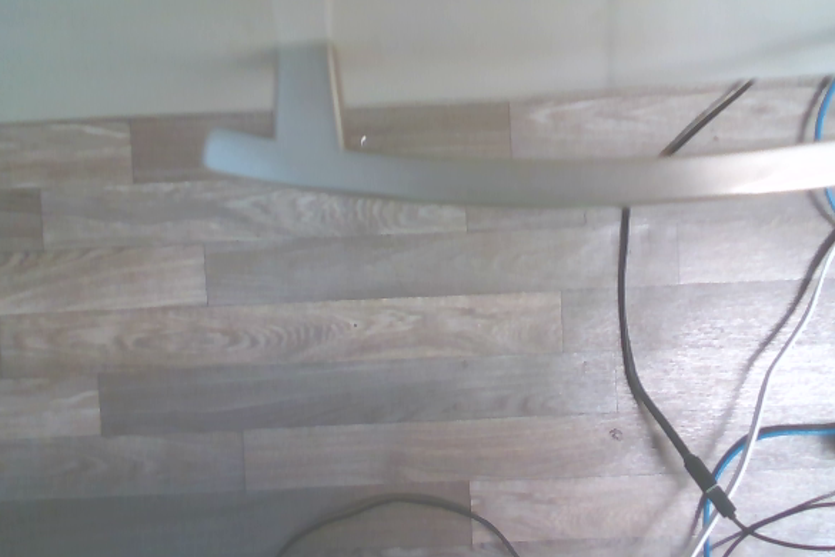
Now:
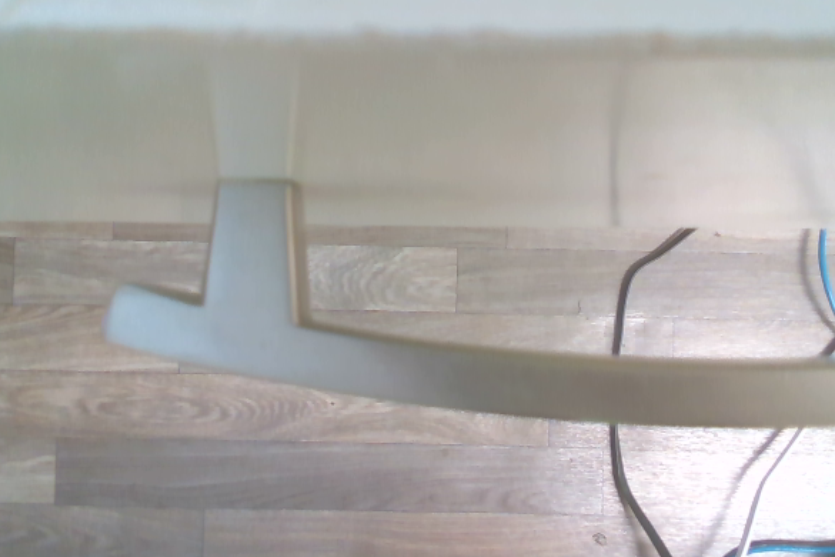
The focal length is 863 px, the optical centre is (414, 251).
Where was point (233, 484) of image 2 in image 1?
[267, 406]
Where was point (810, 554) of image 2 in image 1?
[817, 437]
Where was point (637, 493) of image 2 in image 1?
[649, 389]
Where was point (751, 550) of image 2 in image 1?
[761, 436]
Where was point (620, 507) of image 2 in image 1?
[634, 404]
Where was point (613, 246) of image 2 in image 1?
[615, 156]
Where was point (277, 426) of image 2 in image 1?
[305, 349]
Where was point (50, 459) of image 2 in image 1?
[94, 393]
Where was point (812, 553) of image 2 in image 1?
[820, 435]
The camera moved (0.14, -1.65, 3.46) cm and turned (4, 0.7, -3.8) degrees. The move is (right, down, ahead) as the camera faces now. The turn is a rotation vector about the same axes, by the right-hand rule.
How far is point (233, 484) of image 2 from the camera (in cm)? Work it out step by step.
In image 1: (267, 406)
Lens distortion: small
Without the rotation = (267, 406) rotated by (-4, -0.7, 3.8) degrees = (242, 459)
Disparity in y = 459 − 484 = -25 px
Pixels from centre = 459 − 251 = 208 px
Depth = (focal length × move down − pixels from centre × move ahead) ÷ disparity = (863 × (-1.65) − 208 × 3.46) ÷ (-25) = (-1423.95 − 719.68) ÷ (-25) = -2143.63 ÷ (-25) = 85.7 cm
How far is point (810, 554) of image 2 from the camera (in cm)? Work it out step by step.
In image 1: (817, 437)
Lens distortion: small
Without the rotation = (817, 437) rotated by (-4, -0.7, 3.8) degrees = (796, 526)
Disparity in y = 526 − 554 = -28 px
Pixels from centre = 526 − 251 = 275 px
Depth = (focal length × move down − pixels from centre × move ahead) ÷ disparity = (863 × (-1.65) − 275 × 3.46) ÷ (-28) = (-1423.95 − 951.5) ÷ (-28) = -2375.45 ÷ (-28) = 84.8 cm
